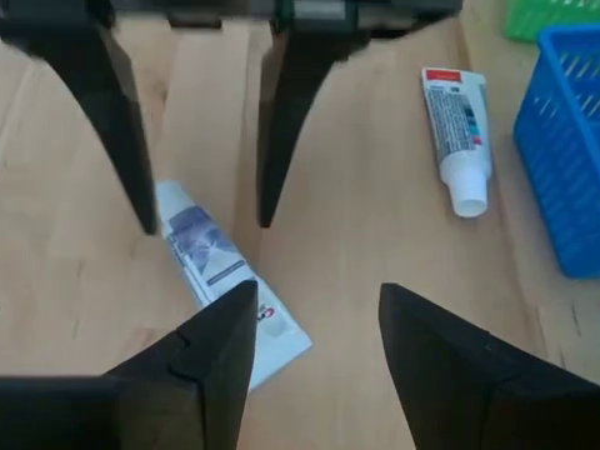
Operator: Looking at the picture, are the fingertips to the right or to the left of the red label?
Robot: left
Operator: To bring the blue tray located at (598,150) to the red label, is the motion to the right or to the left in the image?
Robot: left
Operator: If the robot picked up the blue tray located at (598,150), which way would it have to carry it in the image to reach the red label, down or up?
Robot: up
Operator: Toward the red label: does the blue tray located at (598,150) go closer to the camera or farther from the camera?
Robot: farther
